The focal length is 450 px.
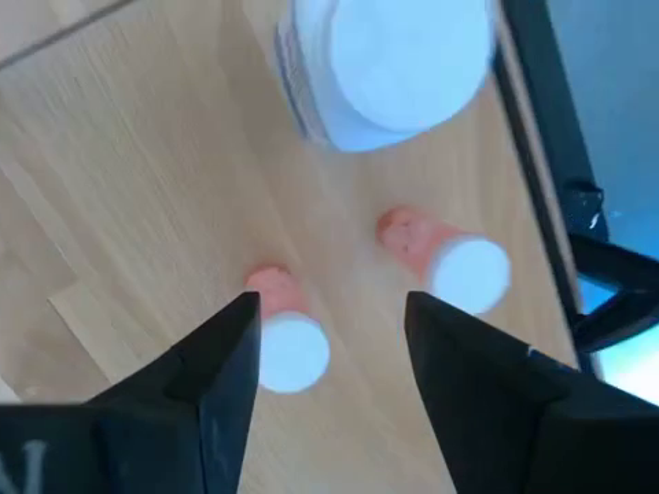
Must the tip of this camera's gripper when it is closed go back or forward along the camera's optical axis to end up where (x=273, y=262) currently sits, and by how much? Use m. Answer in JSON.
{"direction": "forward", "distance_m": 0.084}

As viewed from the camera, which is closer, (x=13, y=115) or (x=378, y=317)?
(x=13, y=115)

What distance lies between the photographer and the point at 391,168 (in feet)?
0.638

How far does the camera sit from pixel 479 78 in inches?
4.10

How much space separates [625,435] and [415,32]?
83 millimetres

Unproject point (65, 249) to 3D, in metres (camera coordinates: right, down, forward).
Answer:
(-0.108, 0.001, 0.171)

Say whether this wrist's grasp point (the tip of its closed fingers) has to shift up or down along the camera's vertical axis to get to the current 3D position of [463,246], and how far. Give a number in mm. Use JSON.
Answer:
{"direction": "up", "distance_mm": 18}

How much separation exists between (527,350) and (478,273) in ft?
0.224

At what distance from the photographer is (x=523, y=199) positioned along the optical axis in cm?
21.4

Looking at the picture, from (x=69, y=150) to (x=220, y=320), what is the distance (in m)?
0.118

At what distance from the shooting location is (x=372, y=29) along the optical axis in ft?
0.313

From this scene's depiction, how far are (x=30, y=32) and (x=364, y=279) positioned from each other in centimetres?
18.6

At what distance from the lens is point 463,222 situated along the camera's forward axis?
0.693 ft

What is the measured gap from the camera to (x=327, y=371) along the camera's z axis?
215mm

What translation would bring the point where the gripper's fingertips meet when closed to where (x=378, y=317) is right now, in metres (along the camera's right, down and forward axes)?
(0.023, 0.016, 0.104)

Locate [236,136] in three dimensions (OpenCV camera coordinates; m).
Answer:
(-0.037, -0.044, 0.175)

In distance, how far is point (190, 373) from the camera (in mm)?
67

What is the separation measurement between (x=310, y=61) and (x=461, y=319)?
0.238 feet

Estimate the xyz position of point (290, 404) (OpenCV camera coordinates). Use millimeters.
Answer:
(-20, 77, 216)

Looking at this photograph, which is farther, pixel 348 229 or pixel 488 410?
pixel 348 229

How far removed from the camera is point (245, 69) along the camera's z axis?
6.64 inches

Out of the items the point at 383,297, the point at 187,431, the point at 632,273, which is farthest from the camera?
the point at 632,273

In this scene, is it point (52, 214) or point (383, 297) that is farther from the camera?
point (383, 297)

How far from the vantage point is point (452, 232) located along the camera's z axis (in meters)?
0.156

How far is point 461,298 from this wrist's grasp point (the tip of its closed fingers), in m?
0.057

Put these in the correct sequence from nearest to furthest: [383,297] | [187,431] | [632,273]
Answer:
1. [187,431]
2. [383,297]
3. [632,273]

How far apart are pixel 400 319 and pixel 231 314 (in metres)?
0.137
